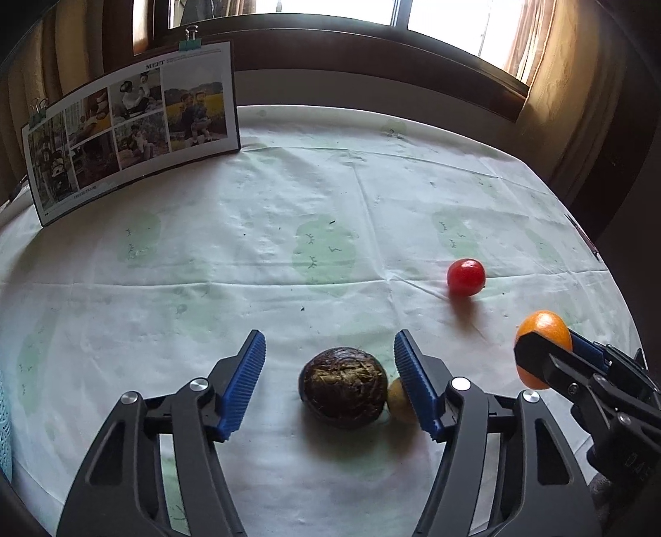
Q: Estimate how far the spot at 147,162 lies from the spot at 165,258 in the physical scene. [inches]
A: About 6.0 inches.
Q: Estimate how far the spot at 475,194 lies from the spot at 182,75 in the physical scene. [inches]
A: About 14.7 inches.
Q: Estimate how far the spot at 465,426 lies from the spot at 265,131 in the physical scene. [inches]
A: About 14.1 inches.
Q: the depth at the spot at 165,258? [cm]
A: About 15.8 centimeters.
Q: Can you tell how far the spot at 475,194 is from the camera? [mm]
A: About 268 millimeters.
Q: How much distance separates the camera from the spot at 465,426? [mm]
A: About 53 millimeters.
